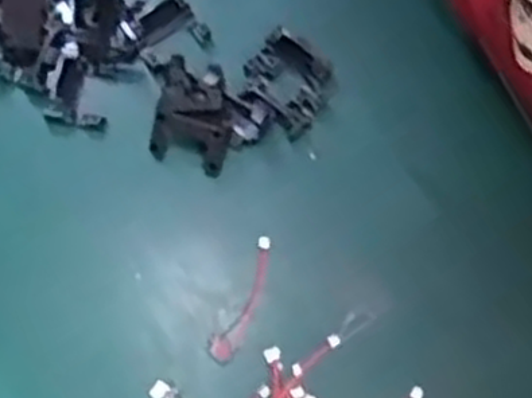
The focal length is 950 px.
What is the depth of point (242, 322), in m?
0.438
